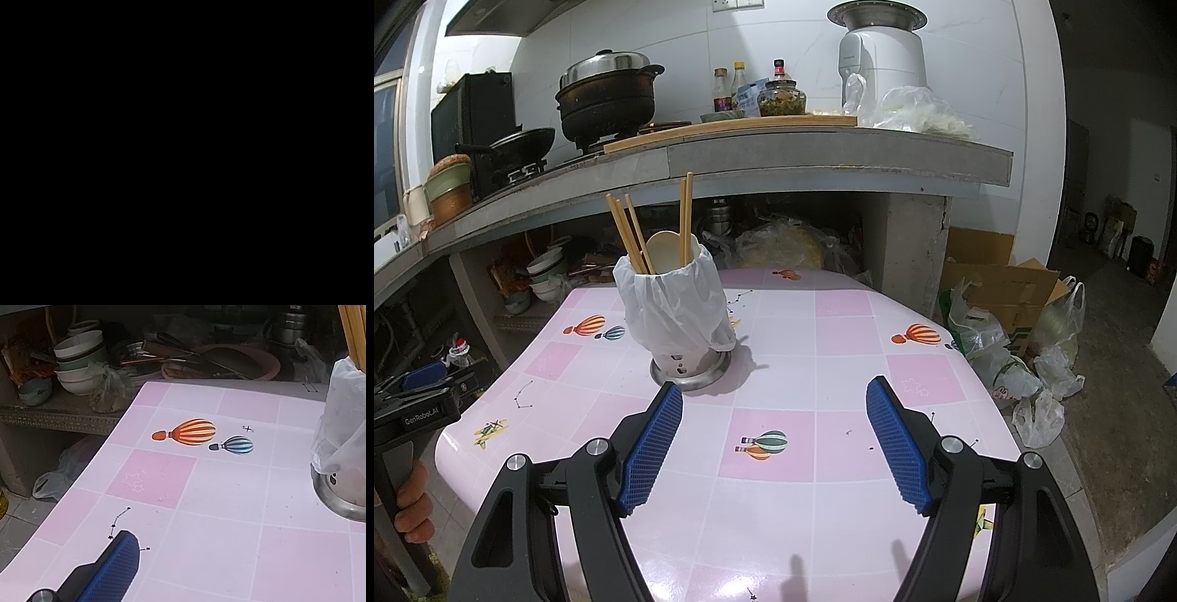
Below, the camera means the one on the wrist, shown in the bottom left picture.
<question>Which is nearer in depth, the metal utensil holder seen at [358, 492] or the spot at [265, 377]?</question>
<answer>the metal utensil holder seen at [358, 492]</answer>
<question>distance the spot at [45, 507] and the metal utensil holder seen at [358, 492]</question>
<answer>104.4 centimeters</answer>
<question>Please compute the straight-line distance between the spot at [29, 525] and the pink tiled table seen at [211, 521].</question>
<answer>90.4 centimeters</answer>
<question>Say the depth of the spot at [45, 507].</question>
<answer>106.2 centimeters</answer>
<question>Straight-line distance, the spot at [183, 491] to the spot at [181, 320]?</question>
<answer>65.4 centimeters</answer>
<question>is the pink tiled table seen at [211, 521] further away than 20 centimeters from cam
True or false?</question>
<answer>true</answer>
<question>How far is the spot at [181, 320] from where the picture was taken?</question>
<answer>87.5 centimeters</answer>
